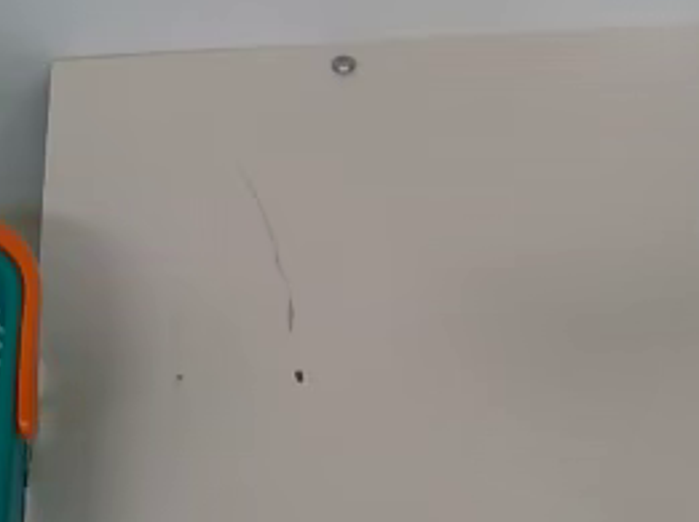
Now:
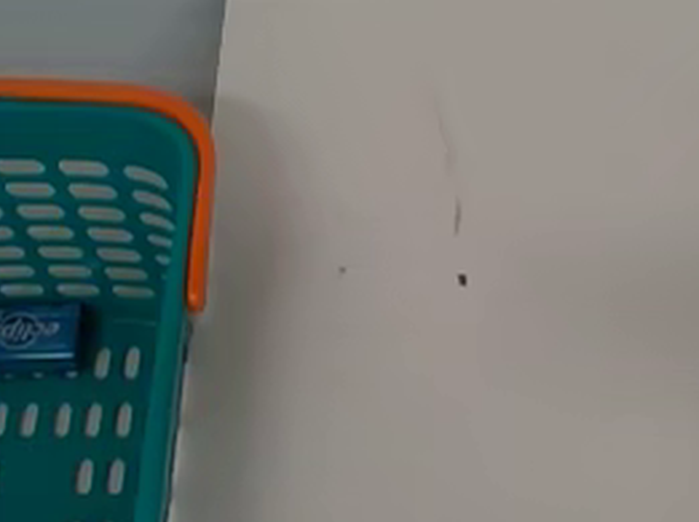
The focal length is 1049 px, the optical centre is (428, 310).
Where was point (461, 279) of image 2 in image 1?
[299, 376]
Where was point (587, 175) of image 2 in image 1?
[414, 263]
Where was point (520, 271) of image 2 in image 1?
[355, 362]
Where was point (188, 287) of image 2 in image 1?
[19, 411]
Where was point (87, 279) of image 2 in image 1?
out of view
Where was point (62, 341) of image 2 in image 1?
out of view
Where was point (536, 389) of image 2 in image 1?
[379, 477]
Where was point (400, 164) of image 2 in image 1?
[231, 268]
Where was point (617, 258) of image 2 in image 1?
[447, 341]
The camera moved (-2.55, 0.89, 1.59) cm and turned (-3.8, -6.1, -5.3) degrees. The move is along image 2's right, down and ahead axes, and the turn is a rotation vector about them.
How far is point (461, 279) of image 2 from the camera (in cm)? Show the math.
In image 1: (299, 376)
Lens distortion: small
Without the rotation = (299, 376) rotated by (3.8, 6.1, 5.3) degrees = (409, 299)
Disparity in x = 409 - 461 = -52 px
Pixels from centre = 409 - 428 = -19 px
Depth = (focal length * move right - pixels from centre * move ahead) / disparity = (1049 * (-2.55) - (-19) * 1.59) / (-52) = (-2674.95 - (-30.21)) / (-52) = -2644.74 / (-52) = 50.9 cm
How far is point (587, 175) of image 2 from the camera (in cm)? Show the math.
In image 1: (414, 263)
Lens distortion: small
Without the rotation = (414, 263) rotated by (3.8, 6.1, 5.3) degrees = (534, 197)
Disparity in x = 534 - 587 = -53 px
Pixels from centre = 534 - 428 = 106 px
Depth = (focal length * move right - pixels from centre * move ahead) / disparity = (1049 * (-2.55) - 106 * 1.59) / (-53) = (-2674.95 - 168.54) / (-53) = -2843.49 / (-53) = 53.7 cm
